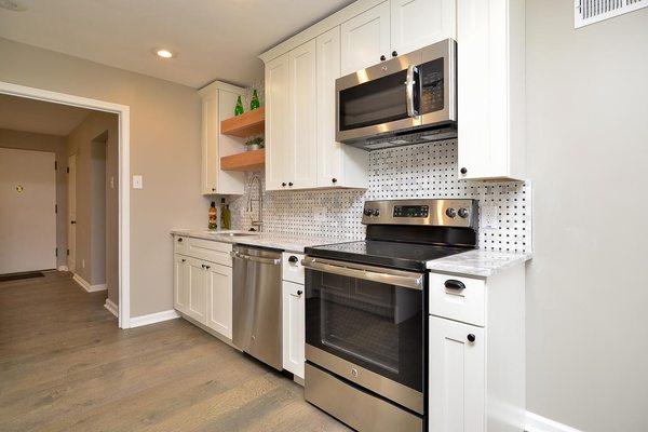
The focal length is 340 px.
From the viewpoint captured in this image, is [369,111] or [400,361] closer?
[400,361]

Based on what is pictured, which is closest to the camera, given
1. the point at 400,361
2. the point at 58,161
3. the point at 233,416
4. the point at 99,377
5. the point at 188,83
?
the point at 400,361

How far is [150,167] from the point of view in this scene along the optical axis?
11.2ft

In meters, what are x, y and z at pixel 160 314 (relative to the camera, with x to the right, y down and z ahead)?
(-1.66, 1.00, 3.46)

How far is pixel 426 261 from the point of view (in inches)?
57.1

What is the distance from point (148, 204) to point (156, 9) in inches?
71.6

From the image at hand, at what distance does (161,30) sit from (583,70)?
2.69m

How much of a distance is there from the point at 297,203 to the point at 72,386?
79.2 inches

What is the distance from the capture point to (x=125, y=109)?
10.6 ft

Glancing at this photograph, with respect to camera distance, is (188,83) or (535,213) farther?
(188,83)

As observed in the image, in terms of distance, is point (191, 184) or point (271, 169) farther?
point (191, 184)

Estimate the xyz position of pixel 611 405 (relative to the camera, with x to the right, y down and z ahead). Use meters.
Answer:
(1.29, 0.85, 1.52)

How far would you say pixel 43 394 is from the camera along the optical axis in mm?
2082

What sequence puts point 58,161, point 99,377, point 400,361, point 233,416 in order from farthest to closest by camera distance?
point 58,161 > point 99,377 > point 233,416 > point 400,361

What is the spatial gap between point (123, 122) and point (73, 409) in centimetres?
243

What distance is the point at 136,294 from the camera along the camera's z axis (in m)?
3.32

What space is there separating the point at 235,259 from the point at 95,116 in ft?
10.8

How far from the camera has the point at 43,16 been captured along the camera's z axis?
2.35m

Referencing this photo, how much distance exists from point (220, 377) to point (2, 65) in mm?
2899

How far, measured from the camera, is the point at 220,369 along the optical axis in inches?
94.4

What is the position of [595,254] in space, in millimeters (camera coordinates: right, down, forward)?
(1249, 176, 1564)

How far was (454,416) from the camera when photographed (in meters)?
1.38

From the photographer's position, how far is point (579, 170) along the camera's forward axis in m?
1.60
